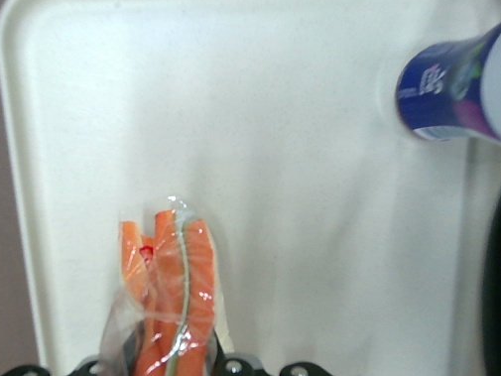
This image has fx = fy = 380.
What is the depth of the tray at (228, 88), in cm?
21.0
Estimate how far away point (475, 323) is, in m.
0.231
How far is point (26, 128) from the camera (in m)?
0.199
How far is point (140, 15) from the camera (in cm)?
19.1
